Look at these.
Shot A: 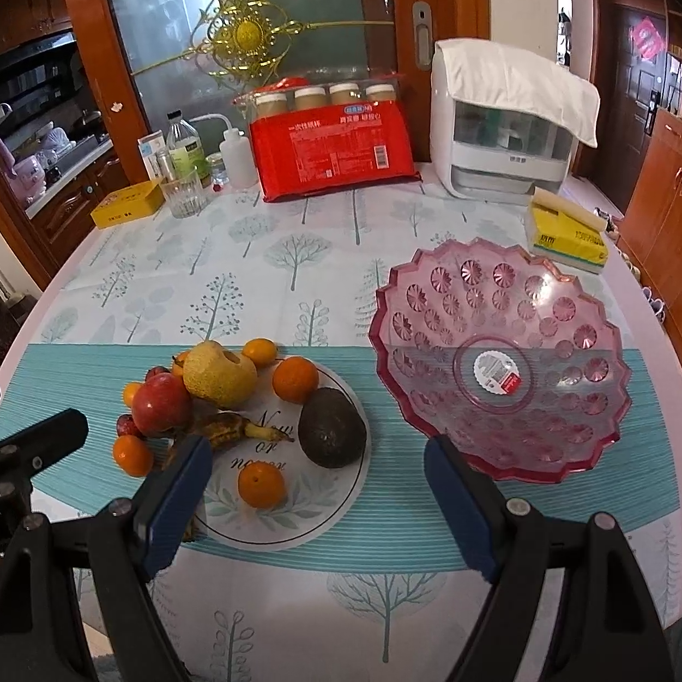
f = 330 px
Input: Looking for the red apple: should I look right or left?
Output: left
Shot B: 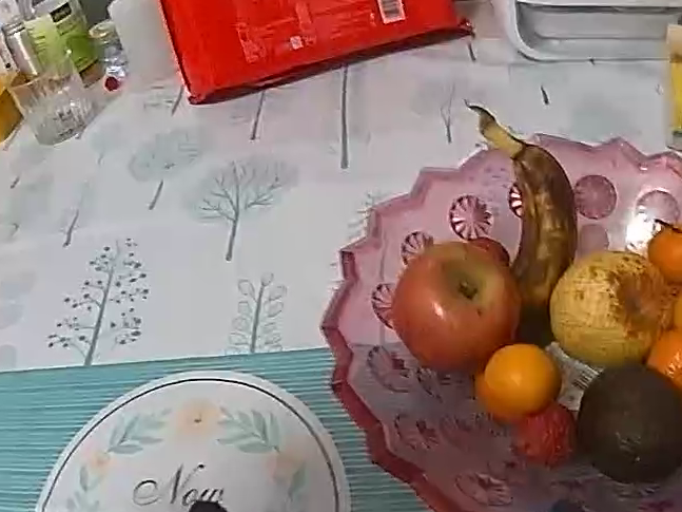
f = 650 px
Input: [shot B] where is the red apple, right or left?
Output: right
